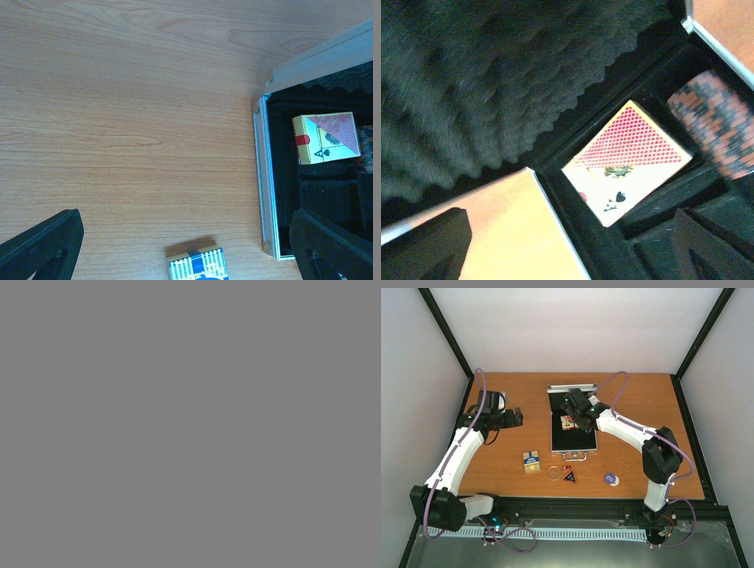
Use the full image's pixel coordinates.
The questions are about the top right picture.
- How far into the scene is the pink deck near [631, 163], counting from the camera in centimeters?
- 18.3 cm.
- Does a 3.6 cm opening suffice to grasp the pink deck near [631, 163] across its width?
- No.
- What's the end-to-end length of the pink deck near [631, 163] in centimeters?
- 9.2 cm.
